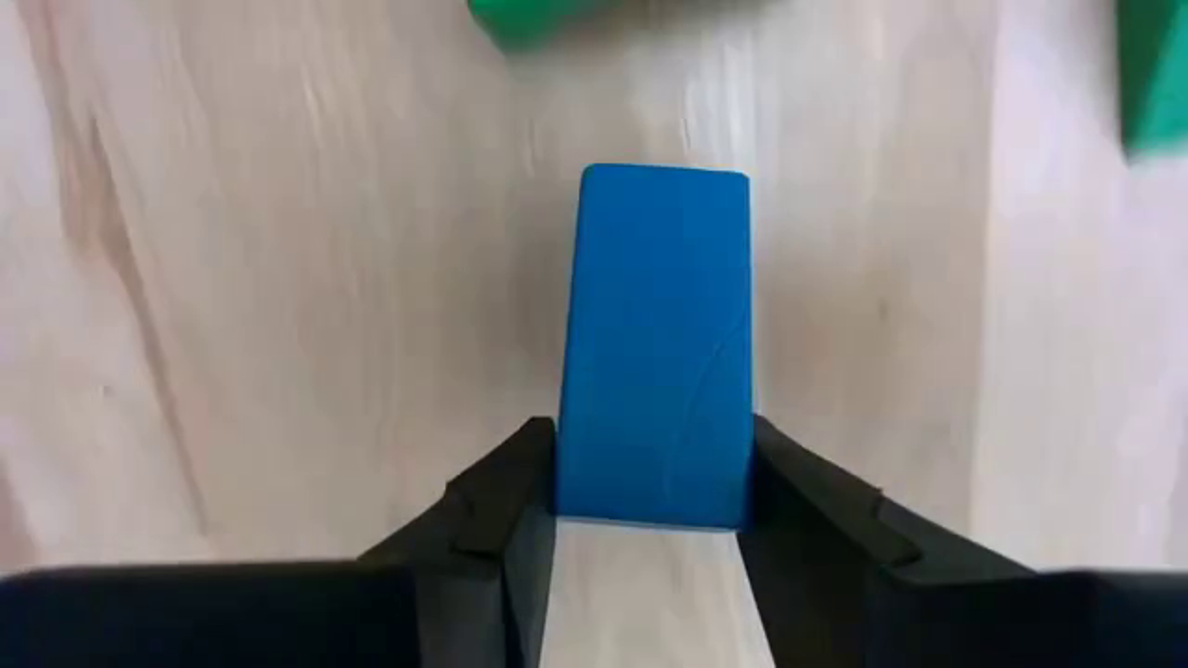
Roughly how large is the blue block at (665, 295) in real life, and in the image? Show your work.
Actual span ≈ 5.7 cm
Opposite edges: (649, 521), (675, 170)
Span in pixels = sqrt((675 - 649)^2 + (521 - 170)^2) = 352 px
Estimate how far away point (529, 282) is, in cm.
13.2
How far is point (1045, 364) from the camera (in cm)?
13.3
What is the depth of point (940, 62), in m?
0.119
